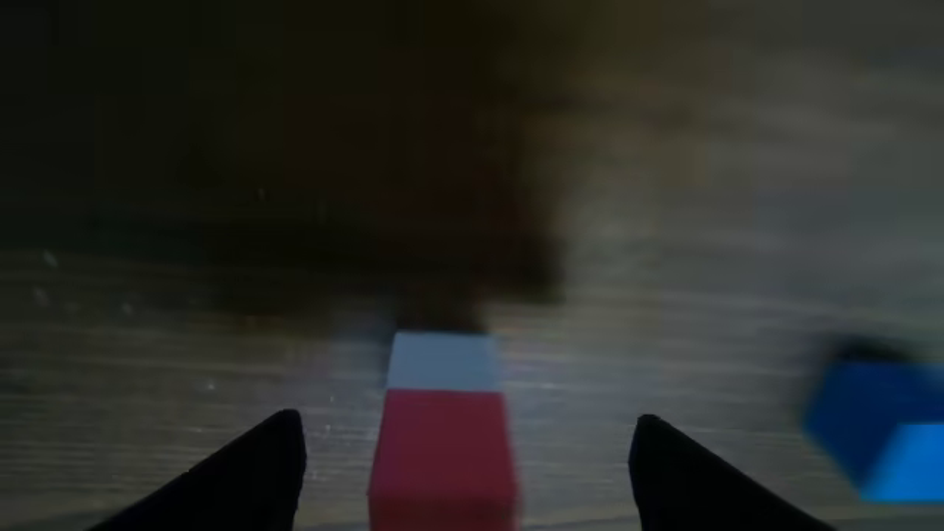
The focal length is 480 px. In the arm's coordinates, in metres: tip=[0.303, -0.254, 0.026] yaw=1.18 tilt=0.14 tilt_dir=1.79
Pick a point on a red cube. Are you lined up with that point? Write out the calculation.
Red cube: pixel (441, 457)
Spot straight below the gripper: (458, 381)
Gap right in the picture ≈ -0.004 m
Gap up in the picture ≈ 0.007 m (measured parallel to the ground, though from here the point appears below the landing spot)
Picture right, in the arm's axes = (cos(yaw), sin(yaw)) = (cos(1.18), sin(1.18)) = (0.381, 0.925)
Picture up, in the arm's axes = (-sin(yaw), cos(yaw)) = (-0.925, 0.381)
Move = gap right × picture right + gap up × picture up = -0.004 × (0.381, 0.925) + 0.007 × (-0.925, 0.381) = (-0.008, -0.001) m
Goal = tip + move = (0.303, -0.254) + (-0.008, -0.001) = (0.295, -0.255) m
Length of the move = √((-0.008)² + (-0.001)²) = 0.008 m
Lined up (within 0.02 m)? 0.008 < 0.02, so yes
